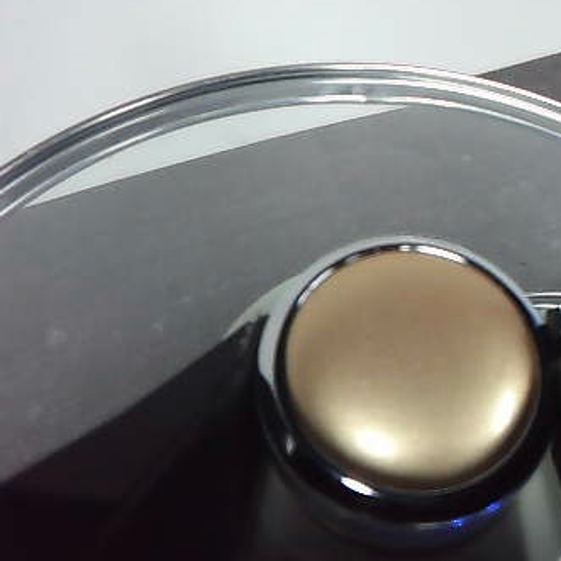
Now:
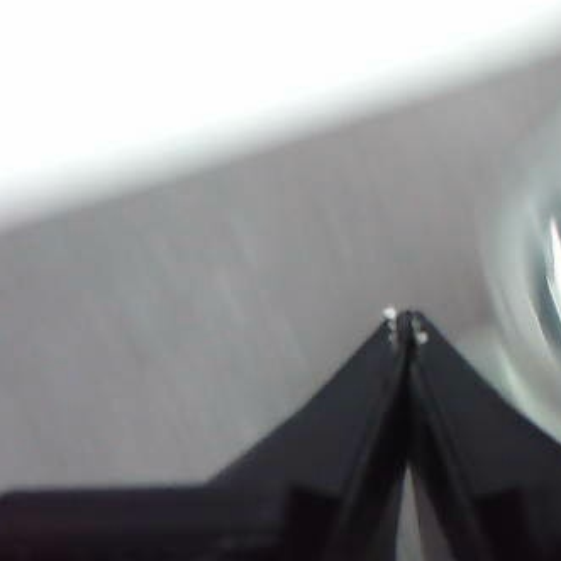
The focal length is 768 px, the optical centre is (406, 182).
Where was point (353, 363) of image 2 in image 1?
on the gripper
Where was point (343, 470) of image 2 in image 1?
on the gripper
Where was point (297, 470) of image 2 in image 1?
on the gripper
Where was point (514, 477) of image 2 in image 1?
on the gripper
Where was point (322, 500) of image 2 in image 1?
on the gripper
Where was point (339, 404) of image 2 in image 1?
on the gripper
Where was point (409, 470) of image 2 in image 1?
on the gripper
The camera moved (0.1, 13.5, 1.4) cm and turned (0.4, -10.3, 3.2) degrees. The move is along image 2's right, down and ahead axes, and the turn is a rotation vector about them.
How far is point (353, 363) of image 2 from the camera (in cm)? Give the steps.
Match in image 1: it moves with the camera, so can't triangulate
Depth by eye ≈ 10.9 cm
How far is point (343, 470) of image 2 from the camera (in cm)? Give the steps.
Match in image 1: it moves with the camera, so can't triangulate
Depth by eye ≈ 8.1 cm
